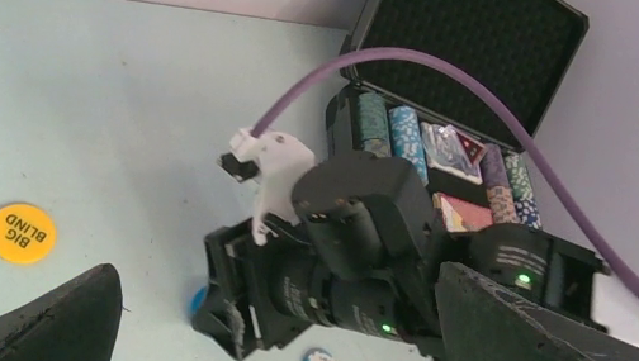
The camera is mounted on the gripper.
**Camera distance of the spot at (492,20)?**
The distance from the camera to the spot at (492,20) is 73.6 centimetres.

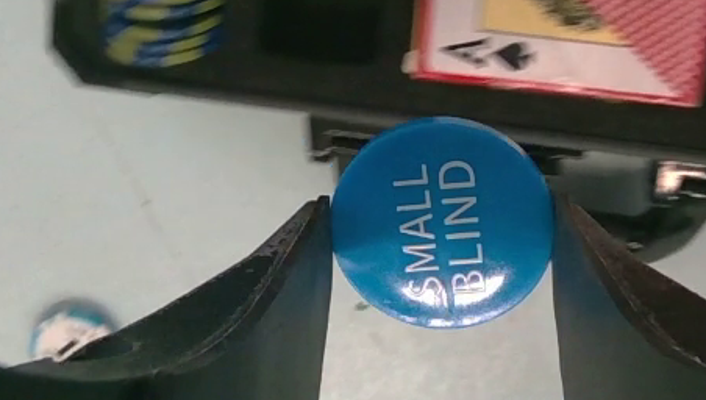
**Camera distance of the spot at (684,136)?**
The distance from the camera to the spot at (684,136) is 20.6 centimetres.

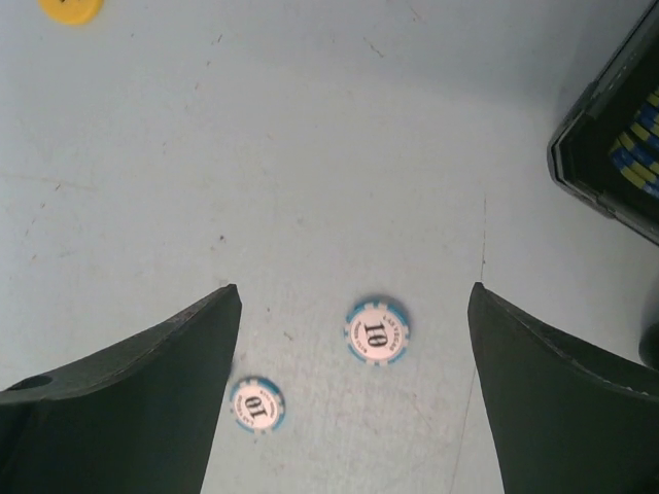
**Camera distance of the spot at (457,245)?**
The distance from the camera to the spot at (457,245) is 25.3 centimetres.

